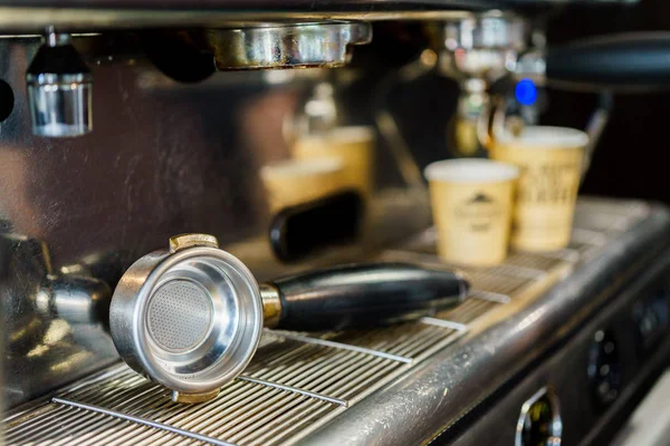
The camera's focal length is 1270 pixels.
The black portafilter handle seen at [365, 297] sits 30.6 inches from the camera.
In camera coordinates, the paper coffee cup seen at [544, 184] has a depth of 38.6 inches.
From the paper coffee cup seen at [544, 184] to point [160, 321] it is 15.2 inches.
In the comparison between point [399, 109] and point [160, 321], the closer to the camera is point [160, 321].
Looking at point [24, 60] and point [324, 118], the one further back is point [324, 118].
